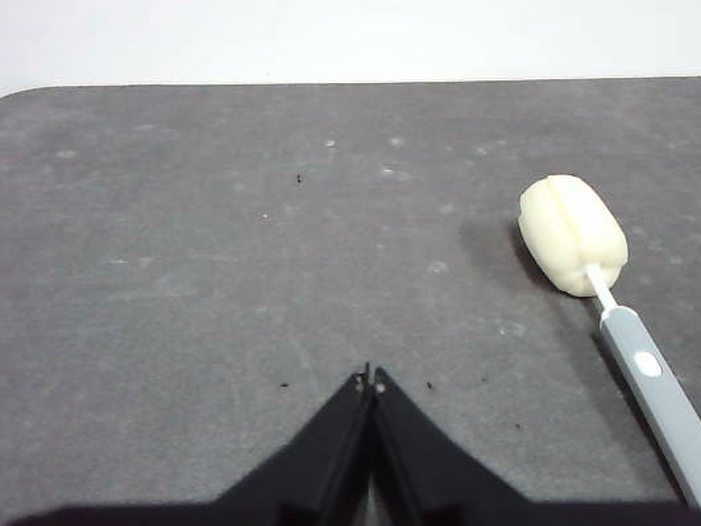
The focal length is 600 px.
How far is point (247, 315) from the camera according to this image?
345 millimetres

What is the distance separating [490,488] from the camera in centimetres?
8.2

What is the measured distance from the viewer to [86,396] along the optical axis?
0.963 ft

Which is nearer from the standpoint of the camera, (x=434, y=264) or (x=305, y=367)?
(x=305, y=367)

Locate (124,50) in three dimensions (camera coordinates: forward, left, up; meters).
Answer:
(0.686, 0.253, 0.238)

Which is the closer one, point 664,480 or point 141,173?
point 664,480

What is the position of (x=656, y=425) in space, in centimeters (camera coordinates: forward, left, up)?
(25.8, -13.4, -7.1)

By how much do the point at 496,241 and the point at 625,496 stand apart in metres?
0.205

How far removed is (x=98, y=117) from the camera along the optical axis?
629 millimetres

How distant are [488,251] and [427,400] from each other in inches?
5.85

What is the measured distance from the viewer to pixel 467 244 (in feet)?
1.349

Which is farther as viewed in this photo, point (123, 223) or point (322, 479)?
point (123, 223)

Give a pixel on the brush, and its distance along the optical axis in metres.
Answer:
(592, 265), 0.341 metres

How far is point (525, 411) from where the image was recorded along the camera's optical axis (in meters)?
0.281

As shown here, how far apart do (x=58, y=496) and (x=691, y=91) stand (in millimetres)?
758

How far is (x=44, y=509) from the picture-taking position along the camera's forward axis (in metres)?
0.242

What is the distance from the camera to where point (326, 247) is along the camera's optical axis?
409mm

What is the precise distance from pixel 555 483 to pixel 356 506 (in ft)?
0.547
